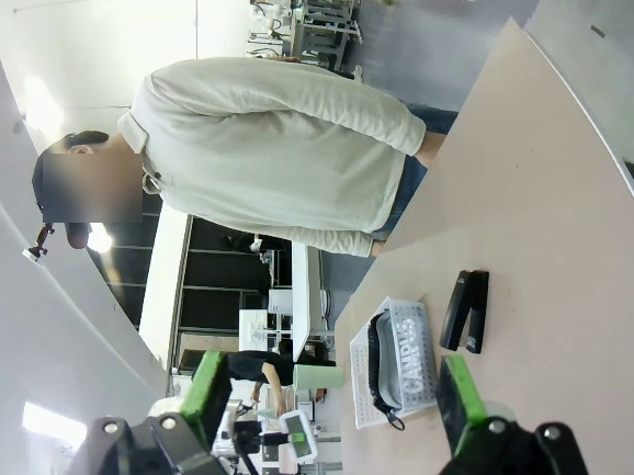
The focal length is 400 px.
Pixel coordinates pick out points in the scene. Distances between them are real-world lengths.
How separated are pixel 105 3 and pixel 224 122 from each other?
13.356 ft

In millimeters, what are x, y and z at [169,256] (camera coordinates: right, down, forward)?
(-2061, 260, 5268)

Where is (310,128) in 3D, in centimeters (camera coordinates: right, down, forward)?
(-1.3, -23.5, 83.6)

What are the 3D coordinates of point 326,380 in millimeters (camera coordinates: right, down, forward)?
(32, 466, 1237)

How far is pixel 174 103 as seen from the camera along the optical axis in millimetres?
767

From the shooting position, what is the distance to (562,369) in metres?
0.354

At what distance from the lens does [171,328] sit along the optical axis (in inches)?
196.40

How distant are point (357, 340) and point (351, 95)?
0.545 m

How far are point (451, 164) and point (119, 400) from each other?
3.809 metres

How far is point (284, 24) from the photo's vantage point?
403.5 cm

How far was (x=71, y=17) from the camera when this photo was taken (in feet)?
11.056

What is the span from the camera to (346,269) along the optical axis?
394.6cm

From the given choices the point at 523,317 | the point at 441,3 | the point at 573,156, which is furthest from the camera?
the point at 441,3

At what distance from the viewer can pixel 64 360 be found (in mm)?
2390

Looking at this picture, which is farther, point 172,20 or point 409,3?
point 172,20

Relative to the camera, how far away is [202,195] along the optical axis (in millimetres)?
919

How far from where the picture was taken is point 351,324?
1202 mm

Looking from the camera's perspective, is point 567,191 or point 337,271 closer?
point 567,191

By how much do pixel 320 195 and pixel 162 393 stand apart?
477.9 centimetres

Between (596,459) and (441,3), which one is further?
(441,3)

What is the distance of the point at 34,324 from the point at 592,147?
9.201ft

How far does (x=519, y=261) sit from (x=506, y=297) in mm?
53

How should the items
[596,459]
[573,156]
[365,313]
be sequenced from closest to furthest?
[596,459], [573,156], [365,313]
